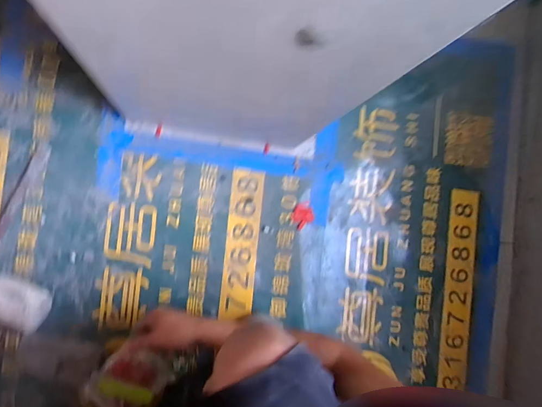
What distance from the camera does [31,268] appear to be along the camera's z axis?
1.922 ft

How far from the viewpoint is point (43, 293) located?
1.830 ft

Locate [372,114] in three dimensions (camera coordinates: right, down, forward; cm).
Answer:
(21.6, -19.0, 73.7)

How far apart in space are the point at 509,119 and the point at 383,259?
0.439m

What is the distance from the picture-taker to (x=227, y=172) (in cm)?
67.1

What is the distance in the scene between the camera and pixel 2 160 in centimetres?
58.2

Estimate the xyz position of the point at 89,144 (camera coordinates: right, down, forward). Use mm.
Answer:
(-351, -114, 612)

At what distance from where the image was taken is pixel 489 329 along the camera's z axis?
0.786m

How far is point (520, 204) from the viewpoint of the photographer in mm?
802

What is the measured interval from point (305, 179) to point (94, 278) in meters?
0.462

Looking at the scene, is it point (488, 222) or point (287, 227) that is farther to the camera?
point (488, 222)

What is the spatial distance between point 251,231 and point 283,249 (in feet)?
0.247

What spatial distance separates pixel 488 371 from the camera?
31.36 inches

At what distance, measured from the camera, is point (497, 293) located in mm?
814

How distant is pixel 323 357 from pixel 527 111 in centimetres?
70.1

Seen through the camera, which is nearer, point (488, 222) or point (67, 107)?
point (67, 107)

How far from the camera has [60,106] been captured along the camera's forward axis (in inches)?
23.71

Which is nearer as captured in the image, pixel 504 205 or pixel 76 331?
pixel 76 331

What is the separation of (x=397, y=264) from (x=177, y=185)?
0.507 metres

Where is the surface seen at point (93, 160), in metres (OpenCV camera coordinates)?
(-0.342, -0.082, 0.612)

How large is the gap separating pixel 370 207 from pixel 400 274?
16.4cm
